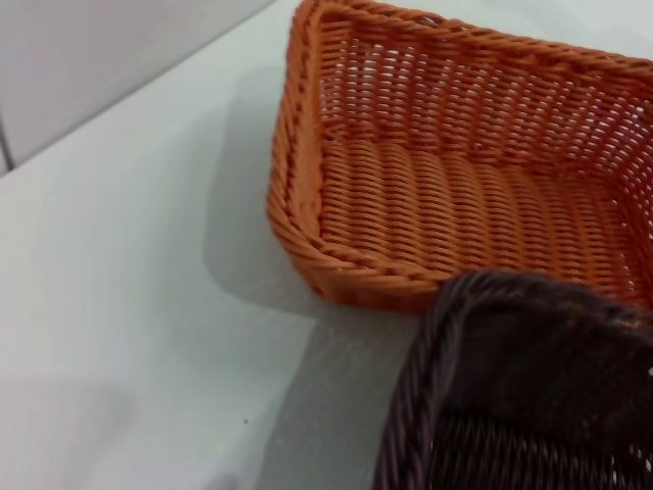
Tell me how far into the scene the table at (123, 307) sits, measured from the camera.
35.4 centimetres.

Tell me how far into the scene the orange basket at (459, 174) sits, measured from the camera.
44.6 centimetres.

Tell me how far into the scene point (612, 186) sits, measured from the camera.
46.3 centimetres.

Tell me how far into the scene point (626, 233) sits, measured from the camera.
44.5 centimetres.

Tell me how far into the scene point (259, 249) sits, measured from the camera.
39.3 centimetres.

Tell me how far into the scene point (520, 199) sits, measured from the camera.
44.4 centimetres.

